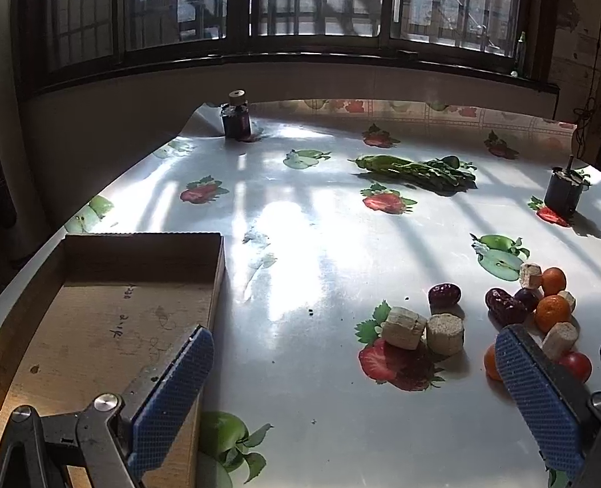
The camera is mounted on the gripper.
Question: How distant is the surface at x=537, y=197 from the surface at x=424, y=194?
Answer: about 8.0 inches

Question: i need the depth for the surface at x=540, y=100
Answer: about 43.8 inches

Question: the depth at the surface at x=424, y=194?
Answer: about 18.9 inches

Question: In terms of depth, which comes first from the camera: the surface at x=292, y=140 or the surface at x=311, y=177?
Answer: the surface at x=311, y=177

